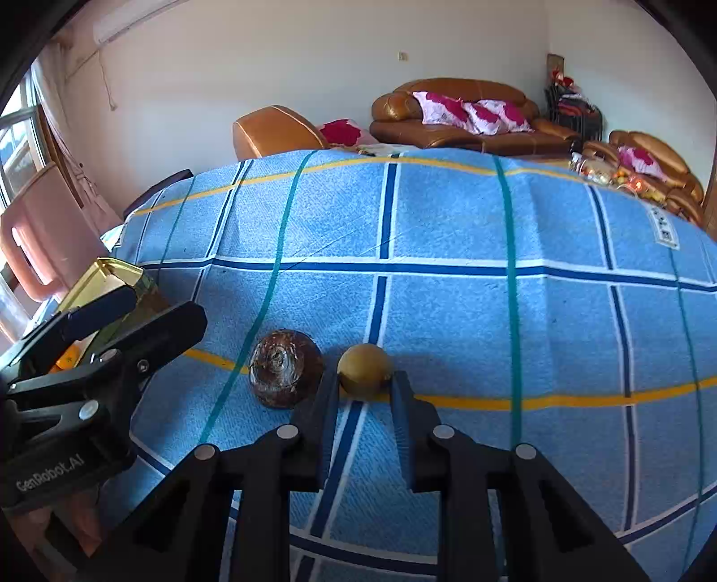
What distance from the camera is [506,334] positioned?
13.0cm

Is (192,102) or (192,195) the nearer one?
(192,195)

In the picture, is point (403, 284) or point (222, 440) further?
point (403, 284)

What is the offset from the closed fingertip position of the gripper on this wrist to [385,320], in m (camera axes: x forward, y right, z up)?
(0.026, 0.012, 0.030)

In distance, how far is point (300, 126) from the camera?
95.1 centimetres

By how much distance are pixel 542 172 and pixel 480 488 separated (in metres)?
0.20

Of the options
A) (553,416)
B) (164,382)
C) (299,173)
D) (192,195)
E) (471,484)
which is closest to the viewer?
(471,484)

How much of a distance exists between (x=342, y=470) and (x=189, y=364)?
0.411 ft

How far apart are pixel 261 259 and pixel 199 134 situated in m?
2.34

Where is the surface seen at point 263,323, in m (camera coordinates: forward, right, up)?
(0.171, -0.064, -0.010)

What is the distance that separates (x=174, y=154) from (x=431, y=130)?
203.7cm

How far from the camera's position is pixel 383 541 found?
83 mm

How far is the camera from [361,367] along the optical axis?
11.4 centimetres

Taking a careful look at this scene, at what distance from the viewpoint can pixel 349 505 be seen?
0.10 meters

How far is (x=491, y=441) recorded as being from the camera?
103 millimetres

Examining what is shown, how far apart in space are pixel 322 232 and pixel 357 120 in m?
2.49

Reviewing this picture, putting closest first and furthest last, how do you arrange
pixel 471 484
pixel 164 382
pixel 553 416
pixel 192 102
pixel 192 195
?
pixel 471 484, pixel 553 416, pixel 164 382, pixel 192 195, pixel 192 102

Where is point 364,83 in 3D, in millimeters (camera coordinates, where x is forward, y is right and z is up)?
(1832, 21, 1977)

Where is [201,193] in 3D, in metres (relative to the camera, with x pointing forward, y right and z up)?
(0.239, -0.170, 0.122)

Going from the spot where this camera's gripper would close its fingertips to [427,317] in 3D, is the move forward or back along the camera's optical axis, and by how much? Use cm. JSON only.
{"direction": "forward", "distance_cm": 1.9}

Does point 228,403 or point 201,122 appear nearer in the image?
point 228,403

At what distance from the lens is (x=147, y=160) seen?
1.51 meters

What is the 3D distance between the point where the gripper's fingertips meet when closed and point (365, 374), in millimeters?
18

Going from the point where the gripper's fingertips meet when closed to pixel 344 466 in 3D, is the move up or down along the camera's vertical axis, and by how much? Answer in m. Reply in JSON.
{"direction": "down", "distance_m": 0.035}

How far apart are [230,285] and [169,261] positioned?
104 mm

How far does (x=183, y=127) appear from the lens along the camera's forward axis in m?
1.51

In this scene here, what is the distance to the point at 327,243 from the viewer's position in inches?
7.01
